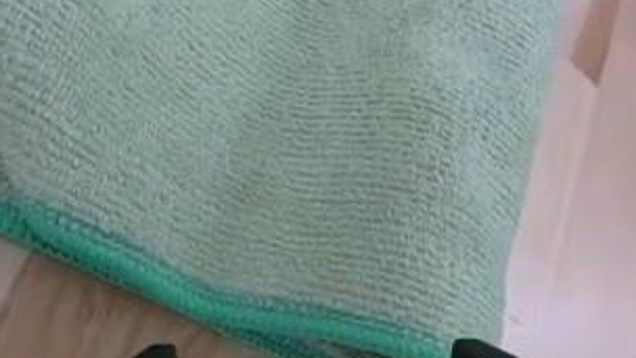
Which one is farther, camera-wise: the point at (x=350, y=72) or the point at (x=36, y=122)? point at (x=350, y=72)
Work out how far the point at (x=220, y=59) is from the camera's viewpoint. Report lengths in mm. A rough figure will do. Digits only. 145
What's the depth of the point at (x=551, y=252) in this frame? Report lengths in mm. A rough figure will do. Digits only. 209
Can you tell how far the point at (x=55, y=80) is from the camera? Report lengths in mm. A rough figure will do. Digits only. 117
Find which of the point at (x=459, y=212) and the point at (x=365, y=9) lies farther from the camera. point at (x=365, y=9)
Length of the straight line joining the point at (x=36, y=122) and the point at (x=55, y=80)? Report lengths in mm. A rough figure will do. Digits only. 8
